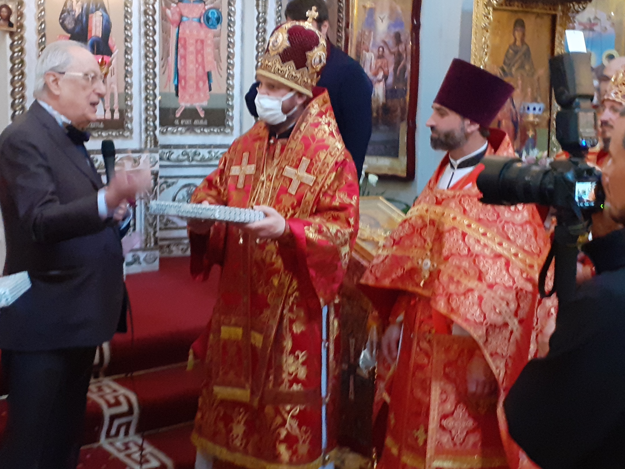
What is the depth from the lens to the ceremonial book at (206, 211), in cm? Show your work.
Edge pixels: (148, 207), (264, 217)
Real size across the view ~ 38.2 cm
Apparent size = sqrt((264 - 148)**2 + (217 - 207)**2) = 116 px
Focal length ~ 920 px
Depth = focal length * real size / apparent size = 920 * 38.2 / 116 = 303.0 cm
